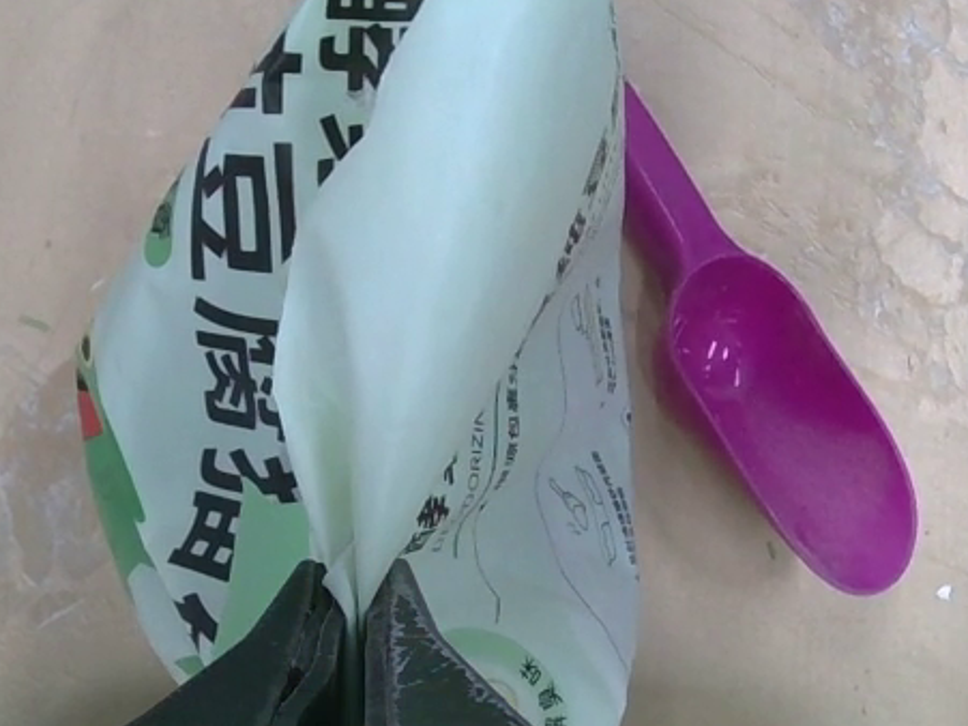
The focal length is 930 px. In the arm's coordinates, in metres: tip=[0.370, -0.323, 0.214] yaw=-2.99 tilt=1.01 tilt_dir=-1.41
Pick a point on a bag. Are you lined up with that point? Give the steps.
Bag: at (353, 370)
Where the gripper would land, going straight down: (388, 592)
Offset right in the image ≈ -0.001 m
Offset up in the image ≈ 0.029 m
Image right, in the arm's axes = (cos(yaw), sin(yaw)) = (cos(-2.99), sin(-2.99)) = (-0.989, -0.151)
Image up, in the arm's axes = (-sin(yaw), cos(yaw)) = (0.151, -0.989)
Move = offset right × image right + offset up × image up = -0.001 × (-0.989, -0.151) + 0.029 × (0.151, -0.989) = (0.005, -0.029) m
New position = tip + move = (0.370, -0.323) + (0.005, -0.029) = (0.375, -0.352) m
Distance to move = √(0.005² + (-0.029)²) = 0.029 m
Lined up (within 0.02 m)? 0.029 ≥ 0.02, so no
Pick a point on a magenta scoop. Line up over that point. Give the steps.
Magenta scoop: at (758, 385)
Where the gripper would land, going straight down: (388, 592)
Offset right in the image ≈ 0.134 m
Offset up in the image ≈ 0.075 m
Image right, in the arm's axes = (cos(yaw), sin(yaw)) = (cos(-2.99), sin(-2.99)) = (-0.989, -0.151)
Image up, in the arm's axes = (-sin(yaw), cos(yaw)) = (0.151, -0.989)
Move = offset right × image right + offset up × image up = 0.134 × (-0.989, -0.151) + 0.075 × (0.151, -0.989) = (-0.121, -0.094) m
New position = tip + move = (0.370, -0.323) + (-0.121, -0.094) = (0.249, -0.417) m
Distance to move = √((-0.121)² + (-0.094)²) = 0.153 m
Lined up before the move (within 0.02 m)? 0.153 ≥ 0.02, so no
